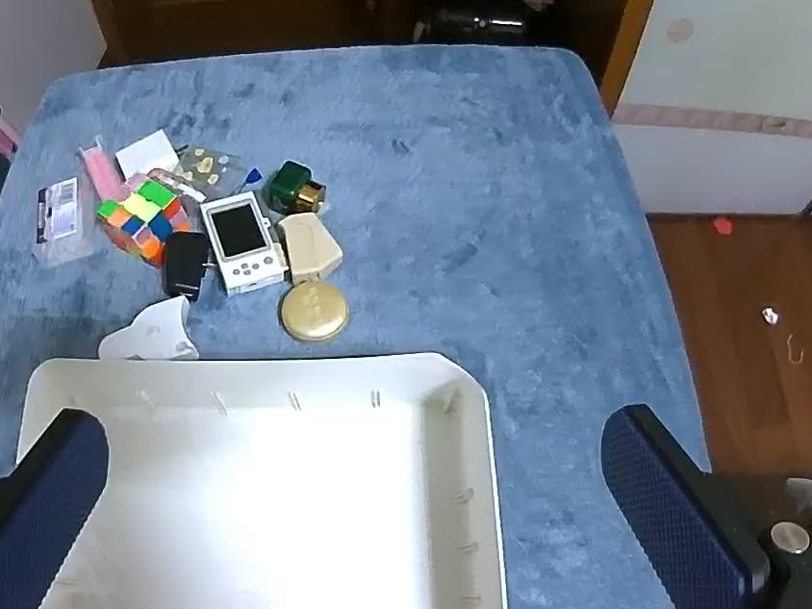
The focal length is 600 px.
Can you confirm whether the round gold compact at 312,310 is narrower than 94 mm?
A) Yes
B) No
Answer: A)
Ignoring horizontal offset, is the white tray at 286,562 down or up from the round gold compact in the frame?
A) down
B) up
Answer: A)
